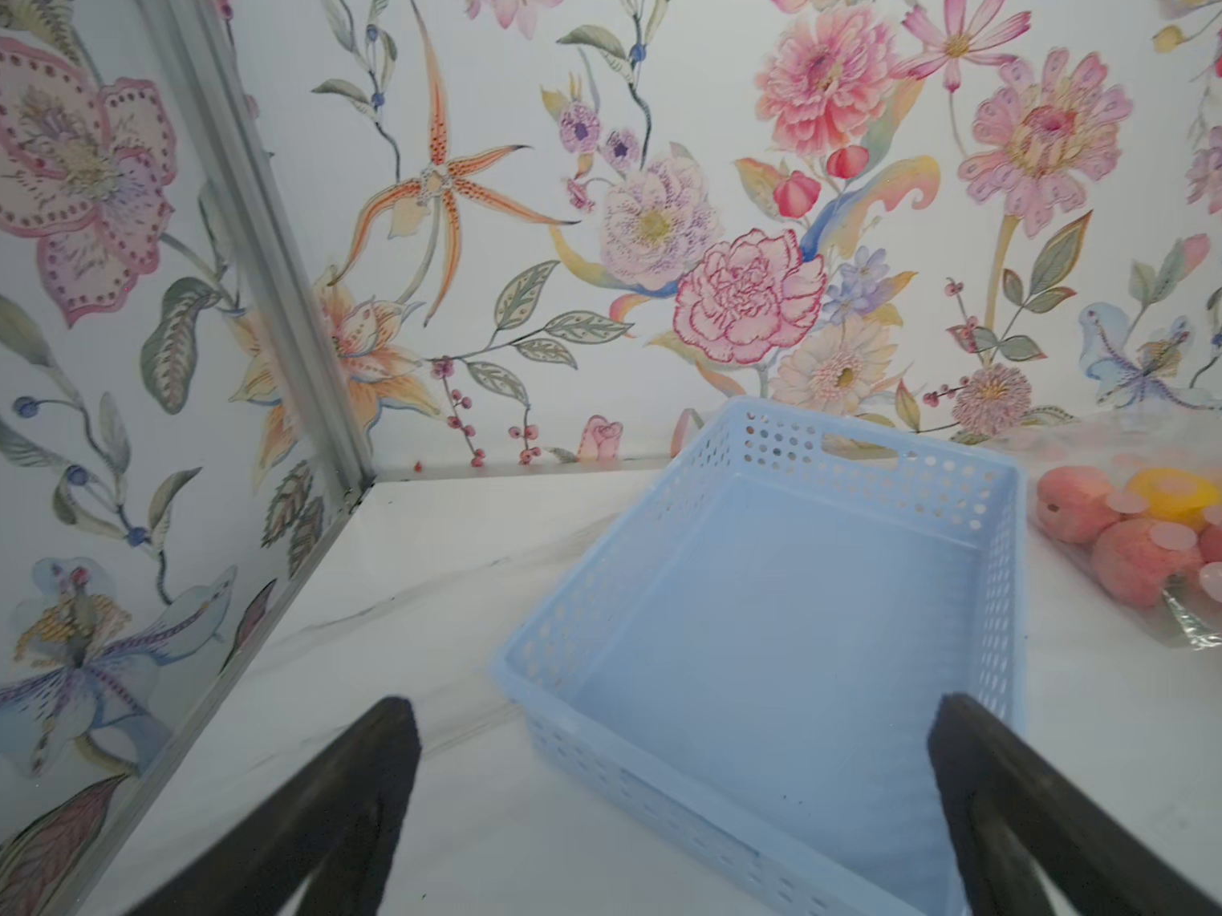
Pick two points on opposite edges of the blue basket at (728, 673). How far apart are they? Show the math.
Physical span ≈ 33.1 cm
Edge pixels: (713, 867), (825, 415)
Span in the image = sqrt((825 - 713)^2 + (867 - 415)^2) = 466 px
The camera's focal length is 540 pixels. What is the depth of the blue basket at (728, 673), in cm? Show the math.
Depth = focal length * physical span / span in the image = 540 * 33.1 / 466 = 38.4 cm
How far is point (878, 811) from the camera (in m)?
0.298
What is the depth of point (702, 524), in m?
0.491
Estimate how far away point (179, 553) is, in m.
0.408
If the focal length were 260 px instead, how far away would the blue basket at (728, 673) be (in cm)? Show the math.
Depth = focal length * physical span / span in the image = 260 * 33.1 / 466 = 18.5 cm
